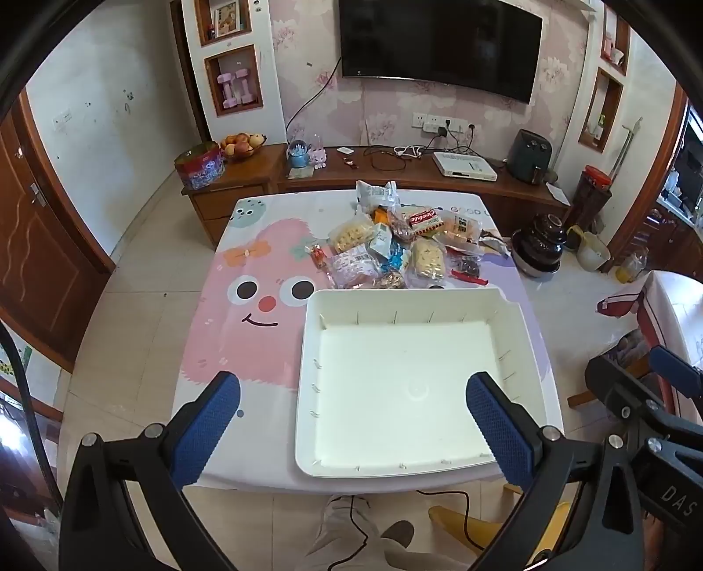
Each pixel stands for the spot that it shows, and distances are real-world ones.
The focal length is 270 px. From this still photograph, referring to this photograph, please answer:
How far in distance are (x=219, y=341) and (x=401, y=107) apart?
4.950 feet

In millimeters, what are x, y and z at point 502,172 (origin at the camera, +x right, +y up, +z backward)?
(936, 765, -1336)

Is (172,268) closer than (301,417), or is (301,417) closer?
(301,417)

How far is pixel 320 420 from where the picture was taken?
357 millimetres

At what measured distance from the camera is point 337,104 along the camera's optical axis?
4.081 feet

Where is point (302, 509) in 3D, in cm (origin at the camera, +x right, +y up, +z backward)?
(-17.6, -77.8, -75.8)

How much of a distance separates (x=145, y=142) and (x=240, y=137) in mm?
1505

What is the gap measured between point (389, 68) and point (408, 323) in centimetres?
135.4

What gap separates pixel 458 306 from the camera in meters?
0.406

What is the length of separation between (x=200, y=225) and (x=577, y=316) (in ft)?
8.398

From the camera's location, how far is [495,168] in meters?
1.363

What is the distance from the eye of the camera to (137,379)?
3.410 feet

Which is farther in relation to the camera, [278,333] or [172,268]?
[172,268]

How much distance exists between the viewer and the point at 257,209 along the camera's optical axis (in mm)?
647

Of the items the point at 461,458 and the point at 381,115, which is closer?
the point at 461,458

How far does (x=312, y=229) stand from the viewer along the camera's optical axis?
58.8 cm

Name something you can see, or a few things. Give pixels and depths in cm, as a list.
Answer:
- cartoon-print table (246, 334): 44.6 cm
- white bin (308, 395): 33.3 cm

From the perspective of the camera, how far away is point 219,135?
124.7 centimetres
